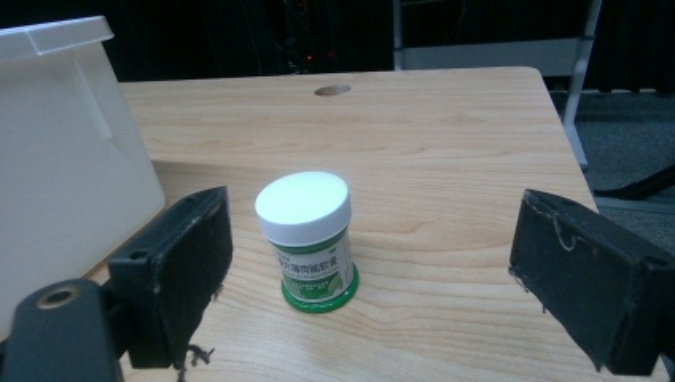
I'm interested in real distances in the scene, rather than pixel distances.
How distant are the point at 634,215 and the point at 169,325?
1548 millimetres

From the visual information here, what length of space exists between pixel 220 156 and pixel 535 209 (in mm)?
292

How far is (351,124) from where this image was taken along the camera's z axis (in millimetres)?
355

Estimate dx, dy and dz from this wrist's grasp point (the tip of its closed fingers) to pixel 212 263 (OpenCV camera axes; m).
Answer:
(-0.039, 0.011, -0.028)

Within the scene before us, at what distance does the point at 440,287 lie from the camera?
0.545 feet

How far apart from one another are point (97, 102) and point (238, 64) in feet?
6.409

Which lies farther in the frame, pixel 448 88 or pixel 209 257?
pixel 448 88

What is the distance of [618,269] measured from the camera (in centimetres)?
6.3

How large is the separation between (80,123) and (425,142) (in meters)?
0.244

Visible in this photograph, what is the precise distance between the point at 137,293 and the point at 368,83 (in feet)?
1.465

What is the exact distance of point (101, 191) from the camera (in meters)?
0.199

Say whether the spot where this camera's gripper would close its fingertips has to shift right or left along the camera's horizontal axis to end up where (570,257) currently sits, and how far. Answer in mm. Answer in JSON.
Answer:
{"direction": "right", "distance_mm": 42}

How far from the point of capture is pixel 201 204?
0.084 meters

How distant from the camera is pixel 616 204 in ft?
4.094

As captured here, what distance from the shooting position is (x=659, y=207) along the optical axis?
120.1 centimetres

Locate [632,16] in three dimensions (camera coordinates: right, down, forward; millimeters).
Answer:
(1533, -902, 1785)

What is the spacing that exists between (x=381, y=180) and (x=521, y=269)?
0.169m

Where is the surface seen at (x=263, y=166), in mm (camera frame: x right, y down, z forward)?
(-64, -21, 301)

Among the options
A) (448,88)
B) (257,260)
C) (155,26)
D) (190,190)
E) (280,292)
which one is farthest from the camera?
(155,26)

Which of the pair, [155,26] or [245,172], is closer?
[245,172]

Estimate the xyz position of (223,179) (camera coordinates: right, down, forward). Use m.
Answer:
(-0.094, -0.010, 0.289)

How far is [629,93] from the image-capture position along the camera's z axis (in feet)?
6.732

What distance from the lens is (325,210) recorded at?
139 millimetres

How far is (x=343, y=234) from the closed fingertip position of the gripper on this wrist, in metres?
0.041

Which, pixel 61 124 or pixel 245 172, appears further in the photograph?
pixel 245 172

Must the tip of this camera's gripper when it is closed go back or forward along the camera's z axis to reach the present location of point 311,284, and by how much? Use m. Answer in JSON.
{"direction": "forward", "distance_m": 0.042}

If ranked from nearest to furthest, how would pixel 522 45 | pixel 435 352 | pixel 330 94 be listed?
pixel 435 352 → pixel 330 94 → pixel 522 45
